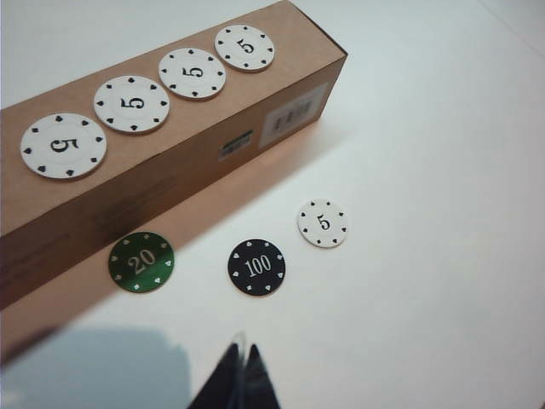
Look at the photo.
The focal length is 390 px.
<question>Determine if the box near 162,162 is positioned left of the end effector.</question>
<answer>yes</answer>
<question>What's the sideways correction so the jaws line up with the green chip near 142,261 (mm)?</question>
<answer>It's 77 millimetres to the left.</answer>
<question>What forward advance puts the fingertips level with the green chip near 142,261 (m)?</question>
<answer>I'd say 0.129 metres.</answer>
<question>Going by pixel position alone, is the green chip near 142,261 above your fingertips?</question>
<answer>Yes.</answer>
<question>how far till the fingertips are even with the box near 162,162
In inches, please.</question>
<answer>That'd be 5.1 inches.</answer>
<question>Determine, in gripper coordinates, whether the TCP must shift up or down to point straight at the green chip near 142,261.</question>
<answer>The gripper should go down.</answer>
